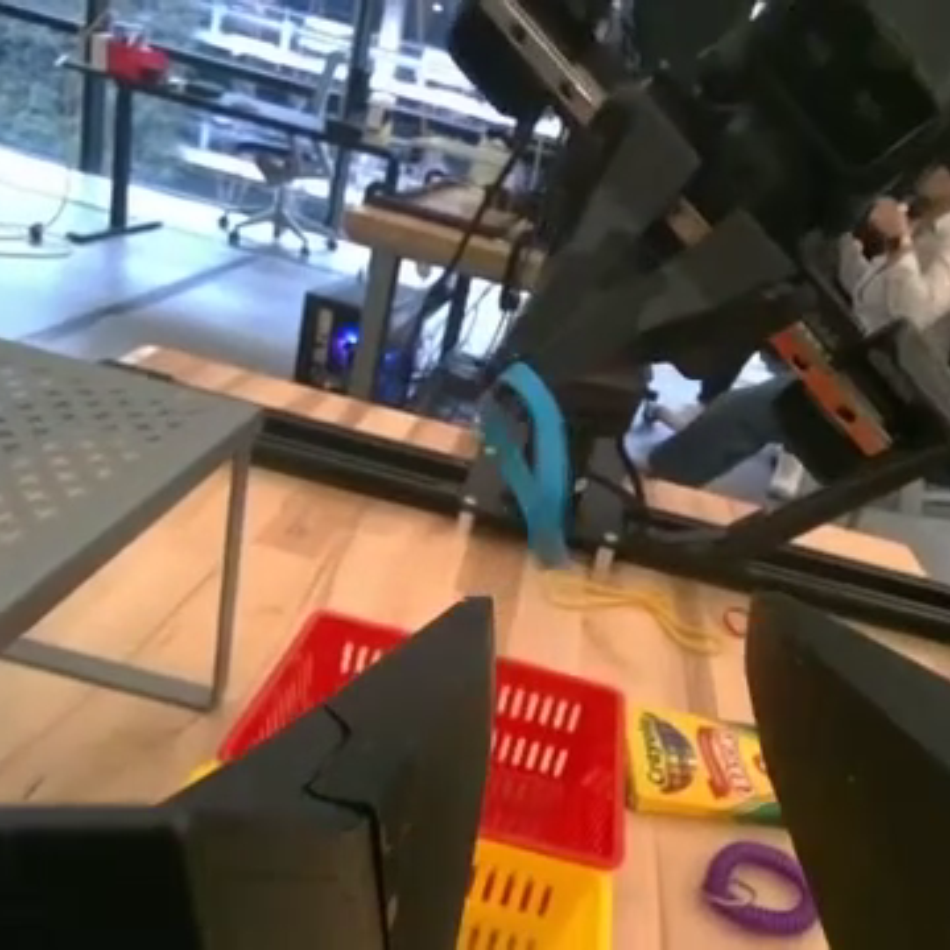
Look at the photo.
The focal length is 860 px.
**TCP to the yellow basket at (539, 898), side/vertical/depth components?**
left: 1.6 centimeters, down: 19.0 centimeters, forward: 14.1 centimeters

**TCP to the red basket at (552, 816), side/vertical/depth components?**
left: 1.2 centimeters, down: 22.6 centimeters, forward: 22.3 centimeters

**TCP to the yellow-and-green crayon box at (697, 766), side/vertical/depth components?**
right: 6.3 centimeters, down: 23.3 centimeters, forward: 26.9 centimeters

